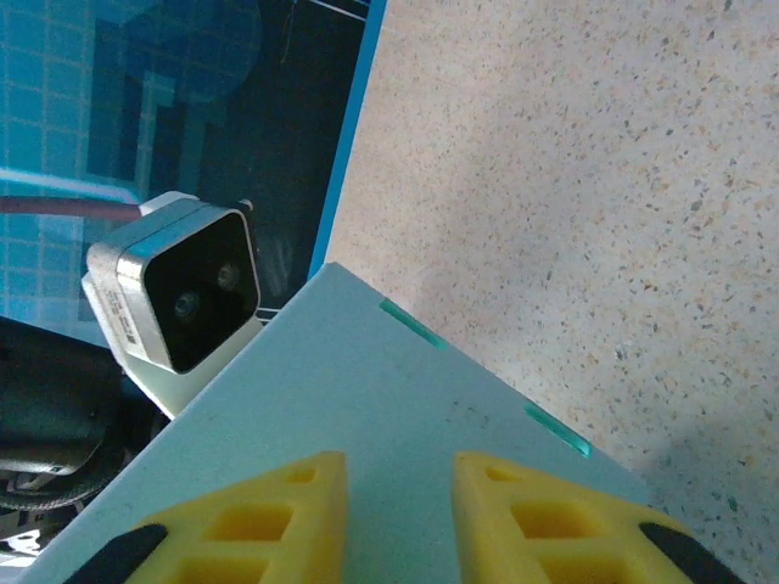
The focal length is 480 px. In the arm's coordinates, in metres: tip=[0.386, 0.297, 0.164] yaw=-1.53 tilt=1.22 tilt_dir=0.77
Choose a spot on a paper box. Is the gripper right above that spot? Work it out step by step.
Paper box: at (365, 389)
Where the gripper would land: (577, 467)
Gap right in the picture ≈ -0.012 m
Gap up in the picture ≈ 0.018 m
Picture right, in the arm's axes = (cos(yaw), sin(yaw)) = (cos(-1.53), sin(-1.53)) = (0.041, -0.999)
Picture up, in the arm's axes = (-sin(yaw), cos(yaw)) = (0.999, 0.041)
Move = gap right * picture right + gap up * picture up = -0.012 * (0.041, -0.999) + 0.018 * (0.999, 0.041) = (0.017, 0.013) m
Target = tip + move = (0.386, 0.297) + (0.017, 0.013) = (0.403, 0.310) m
Distance to move = sqrt(0.017^2 + 0.013^2) = 0.021 m
Lined up (within 0.02 m)? 0.021 >= 0.02, so no
